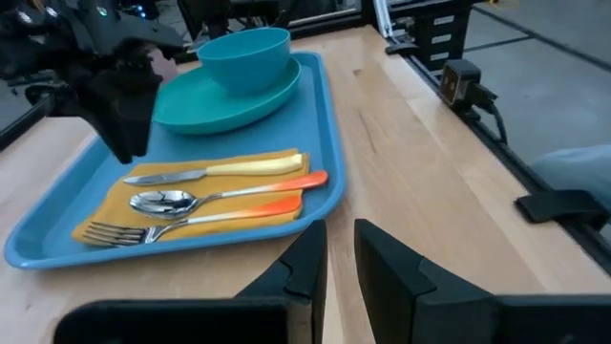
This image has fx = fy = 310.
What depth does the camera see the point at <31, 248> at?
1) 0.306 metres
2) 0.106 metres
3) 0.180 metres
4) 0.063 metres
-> 1
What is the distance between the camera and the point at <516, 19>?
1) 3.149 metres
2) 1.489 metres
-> 1
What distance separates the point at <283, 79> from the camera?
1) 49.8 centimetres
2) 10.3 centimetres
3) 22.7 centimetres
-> 1
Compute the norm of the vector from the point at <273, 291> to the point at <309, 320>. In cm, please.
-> 0.9 centimetres.
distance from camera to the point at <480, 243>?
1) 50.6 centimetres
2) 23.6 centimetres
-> 2
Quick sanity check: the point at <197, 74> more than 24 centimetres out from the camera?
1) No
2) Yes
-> 2
